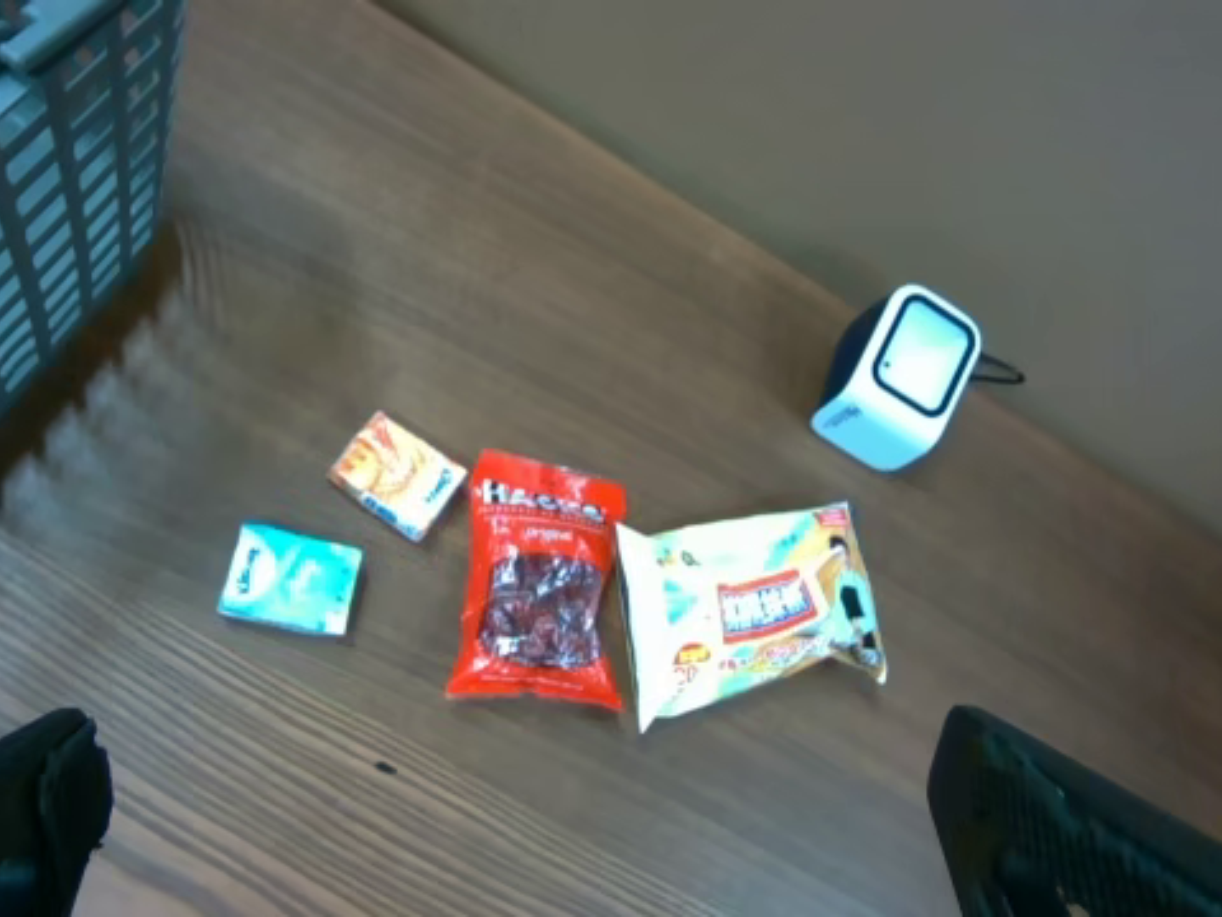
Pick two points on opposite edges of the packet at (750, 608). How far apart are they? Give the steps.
Physical size ~ 11.4 cm
Opposite edges: (740, 521), (760, 682)
Apparent size = sqrt((760 - 740)**2 + (682 - 521)**2) = 162 px
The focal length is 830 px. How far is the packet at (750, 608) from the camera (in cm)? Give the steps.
Depth = focal length * physical size / apparent size = 830 * 11.4 / 162 = 58.4 cm
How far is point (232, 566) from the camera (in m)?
0.475
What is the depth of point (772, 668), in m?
0.560
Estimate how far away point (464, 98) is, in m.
0.680
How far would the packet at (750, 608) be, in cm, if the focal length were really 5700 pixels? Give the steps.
Depth = focal length * physical size / apparent size = 5700 * 11.4 / 162 = 401.1 cm
